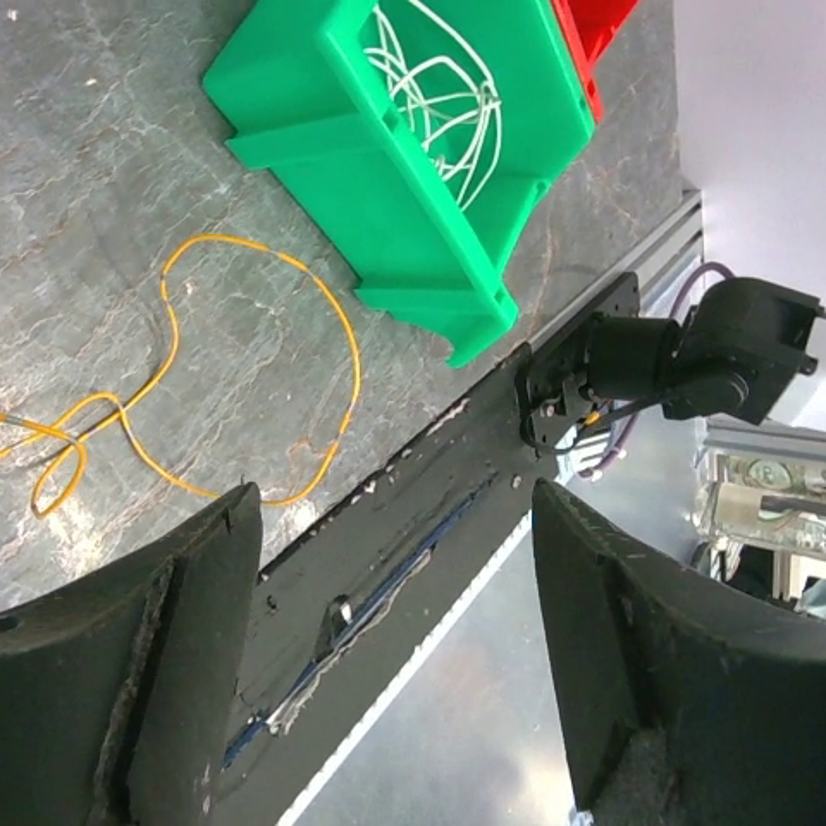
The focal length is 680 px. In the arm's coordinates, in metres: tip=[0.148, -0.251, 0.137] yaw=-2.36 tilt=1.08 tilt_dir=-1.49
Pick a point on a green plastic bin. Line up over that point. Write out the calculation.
Green plastic bin: pixel (315, 119)
Spot straight below the gripper: (102, 440)
Offset right in the image ≈ 0.052 m
Offset up in the image ≈ 0.108 m
Image right, in the arm's axes = (cos(yaw), sin(yaw)) = (cos(-2.36), sin(-2.36)) = (-0.710, -0.704)
Image up, in the arm's axes = (-sin(yaw), cos(yaw)) = (0.704, -0.710)
Move = offset right × image right + offset up × image up = 0.052 × (-0.710, -0.704) + 0.108 × (0.704, -0.710) = (0.039, -0.113) m
Target = tip + move = (0.148, -0.251) + (0.039, -0.113) = (0.187, -0.364) m
Length of the move = √(0.039² + (-0.113)²) = 0.120 m
Already lined up (within 0.02 m)? 0.120 ≥ 0.02, so no
